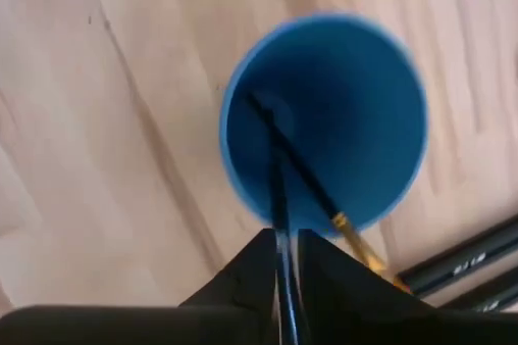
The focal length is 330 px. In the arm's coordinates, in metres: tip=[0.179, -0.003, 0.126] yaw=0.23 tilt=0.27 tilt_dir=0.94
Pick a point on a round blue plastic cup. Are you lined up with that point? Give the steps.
Round blue plastic cup: pixel (375, 102)
Spot straight below the gripper: (235, 176)
Offset right in the image ≈ 0.054 m
Offset up in the image ≈ 0.048 m
Image right, in the arm's axes = (cos(yaw), sin(yaw)) = (cos(0.23), sin(0.23)) = (0.974, 0.228)
Image up, in the arm's axes = (-sin(yaw), cos(yaw)) = (-0.228, 0.974)
Move = offset right * image right + offset up * image up = 0.054 * (0.974, 0.228) + 0.048 * (-0.228, 0.974) = (0.042, 0.059) m
New position = tip + move = (0.179, -0.003) + (0.042, 0.059) = (0.221, 0.056) m
Length of the move = sqrt(0.042^2 + 0.059^2) = 0.072 m
Lined up (within 0.02 m)? 0.072 >= 0.02, so no
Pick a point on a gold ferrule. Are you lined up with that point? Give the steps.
Gold ferrule: pixel (346, 227)
Spot straight below the gripper: (235, 176)
Offset right in the image ≈ 0.028 m
Offset up in the image ≈ -0.002 m
Image right, in the arm's axes = (cos(yaw), sin(yaw)) = (cos(0.23), sin(0.23)) = (0.974, 0.228)
Image up, in the arm's axes = (-sin(yaw), cos(yaw)) = (-0.228, 0.974)
Move = offset right * image right + offset up * image up = 0.028 * (0.974, 0.228) + (-0.002) * (-0.228, 0.974) = (0.028, 0.004) m
New position = tip + move = (0.179, -0.003) + (0.028, 0.004) = (0.207, 0.001) m
Length of the move = sqrt(0.028^2 + 0.004^2) = 0.028 m
Lined up (within 0.02 m)? 0.028 >= 0.02, so no
